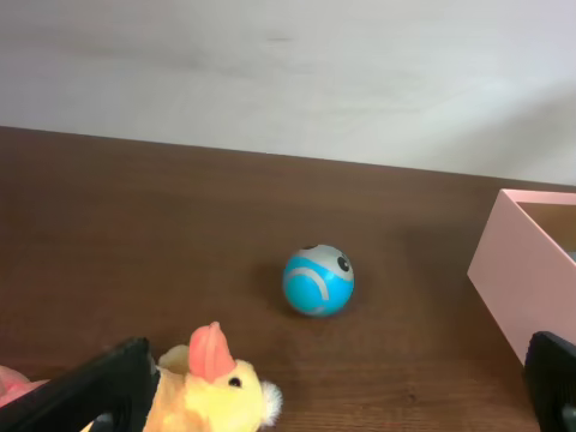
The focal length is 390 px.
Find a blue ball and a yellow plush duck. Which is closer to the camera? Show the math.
Blue ball: pixel (317, 281), depth ≈ 29.7 cm
Yellow plush duck: pixel (214, 397), depth ≈ 20.7 cm
Compare the depths: 20.7 < 29.7
Answer: yellow plush duck
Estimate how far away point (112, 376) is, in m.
0.078
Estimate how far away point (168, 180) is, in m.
0.496
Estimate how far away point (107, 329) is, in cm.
29.2
